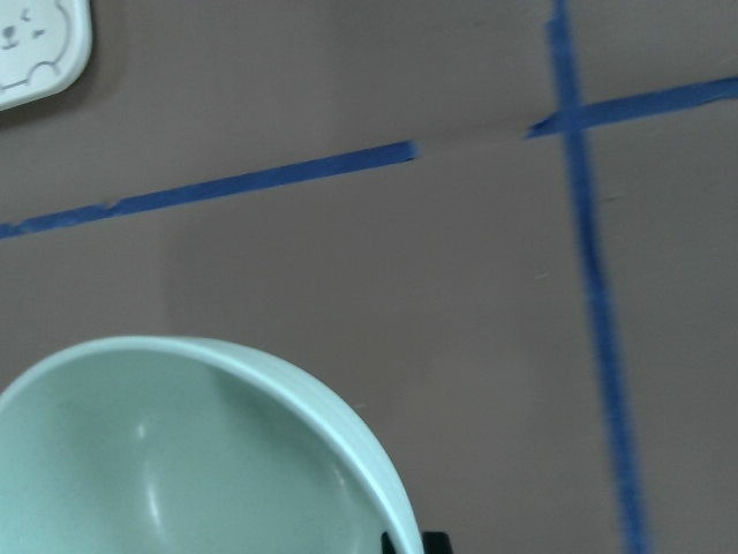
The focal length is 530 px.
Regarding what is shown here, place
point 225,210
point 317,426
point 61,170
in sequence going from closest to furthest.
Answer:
point 317,426 → point 225,210 → point 61,170

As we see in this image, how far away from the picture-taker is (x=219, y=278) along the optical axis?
29.8 centimetres

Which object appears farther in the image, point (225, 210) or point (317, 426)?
point (225, 210)

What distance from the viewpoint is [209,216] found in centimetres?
29.9

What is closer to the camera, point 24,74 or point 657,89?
point 657,89

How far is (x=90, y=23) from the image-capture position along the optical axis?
0.322 m

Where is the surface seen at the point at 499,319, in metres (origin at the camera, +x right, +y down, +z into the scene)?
(0.060, 0.020, 0.248)

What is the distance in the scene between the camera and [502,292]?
247 mm

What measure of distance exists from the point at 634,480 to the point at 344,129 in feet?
0.692

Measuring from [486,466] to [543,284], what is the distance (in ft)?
0.295

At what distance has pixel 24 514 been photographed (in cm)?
17.3

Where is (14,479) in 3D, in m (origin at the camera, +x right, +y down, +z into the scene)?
(-0.115, 0.066, 0.172)

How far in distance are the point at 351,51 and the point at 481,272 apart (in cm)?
12.9

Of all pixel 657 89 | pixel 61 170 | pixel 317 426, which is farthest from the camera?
pixel 61 170

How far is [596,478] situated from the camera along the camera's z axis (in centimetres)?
23.6

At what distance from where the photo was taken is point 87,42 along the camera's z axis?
31.7cm

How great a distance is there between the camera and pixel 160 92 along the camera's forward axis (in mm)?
308

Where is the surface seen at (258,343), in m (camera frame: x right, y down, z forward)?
(-0.061, 0.037, 0.291)

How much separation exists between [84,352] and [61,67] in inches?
9.27

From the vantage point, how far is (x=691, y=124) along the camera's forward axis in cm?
22.0

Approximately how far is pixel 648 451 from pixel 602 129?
0.460 ft

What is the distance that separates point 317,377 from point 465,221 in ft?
0.364

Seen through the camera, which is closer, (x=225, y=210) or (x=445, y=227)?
(x=445, y=227)
